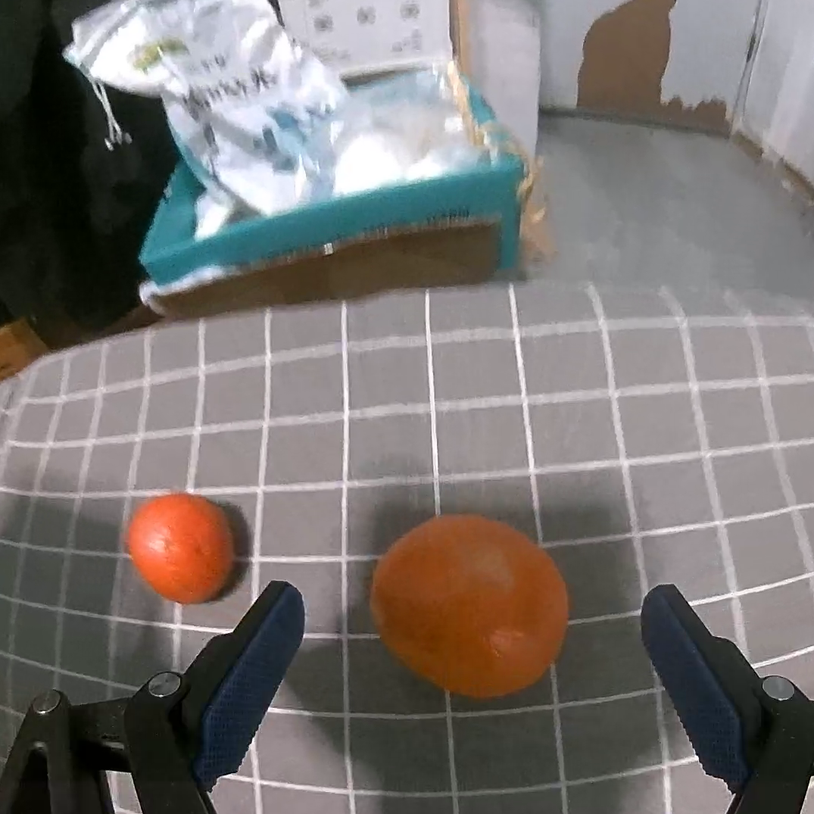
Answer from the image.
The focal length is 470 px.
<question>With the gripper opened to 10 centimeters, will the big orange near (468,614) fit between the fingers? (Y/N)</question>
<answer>Y.</answer>
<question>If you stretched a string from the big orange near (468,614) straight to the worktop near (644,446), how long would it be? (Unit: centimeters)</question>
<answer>12 centimeters.</answer>
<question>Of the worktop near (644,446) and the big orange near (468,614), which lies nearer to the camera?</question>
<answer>The big orange.</answer>
